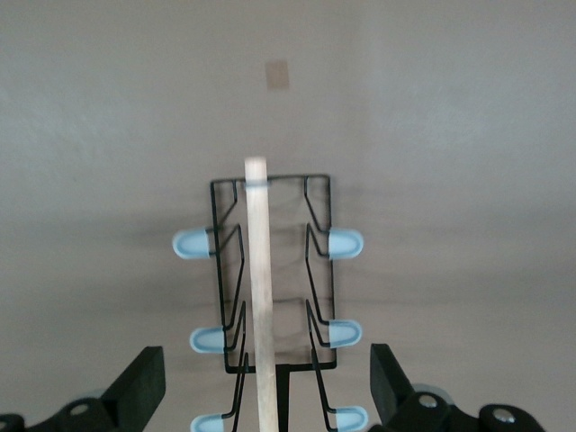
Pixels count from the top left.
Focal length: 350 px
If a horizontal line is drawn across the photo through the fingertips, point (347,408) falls below it.
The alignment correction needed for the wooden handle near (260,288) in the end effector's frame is 10 millimetres to the left and 11 millimetres up.
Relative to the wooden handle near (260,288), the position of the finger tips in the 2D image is lower.
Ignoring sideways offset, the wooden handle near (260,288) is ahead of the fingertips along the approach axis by 69 millimetres.
